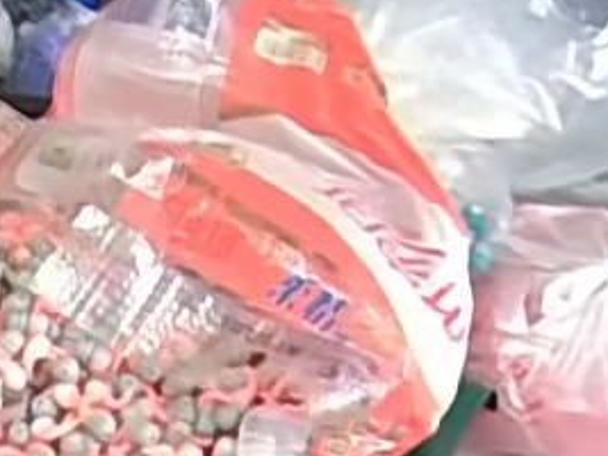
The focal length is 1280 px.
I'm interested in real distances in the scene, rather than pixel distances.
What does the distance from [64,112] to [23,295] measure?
6.85 inches

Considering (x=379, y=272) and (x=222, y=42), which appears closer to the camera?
(x=379, y=272)

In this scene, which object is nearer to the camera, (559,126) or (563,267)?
(563,267)

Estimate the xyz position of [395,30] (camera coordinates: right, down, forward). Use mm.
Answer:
(71, -155, 1021)

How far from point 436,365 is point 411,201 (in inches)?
4.57

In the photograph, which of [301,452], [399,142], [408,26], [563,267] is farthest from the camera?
[408,26]

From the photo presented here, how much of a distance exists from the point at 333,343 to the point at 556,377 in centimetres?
21.9

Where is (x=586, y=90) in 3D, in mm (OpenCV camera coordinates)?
(226, -111, 1058)

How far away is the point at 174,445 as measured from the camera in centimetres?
60.4

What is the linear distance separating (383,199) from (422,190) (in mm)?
23

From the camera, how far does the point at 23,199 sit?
68.2 cm

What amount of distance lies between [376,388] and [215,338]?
87 mm

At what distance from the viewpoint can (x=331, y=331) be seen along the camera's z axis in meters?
0.617

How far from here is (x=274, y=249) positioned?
64.4 cm

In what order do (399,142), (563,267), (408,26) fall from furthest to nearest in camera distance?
(408,26)
(563,267)
(399,142)

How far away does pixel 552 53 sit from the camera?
42.46 inches

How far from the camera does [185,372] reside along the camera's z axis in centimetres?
63.6

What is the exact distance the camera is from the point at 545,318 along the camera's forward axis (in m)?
0.792

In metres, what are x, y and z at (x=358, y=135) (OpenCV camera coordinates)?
(0.031, -0.054, 0.751)

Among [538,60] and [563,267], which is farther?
[538,60]

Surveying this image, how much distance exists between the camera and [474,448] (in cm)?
80.9

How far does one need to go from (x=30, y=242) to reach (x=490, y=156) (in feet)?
1.498

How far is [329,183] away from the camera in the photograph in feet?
2.425
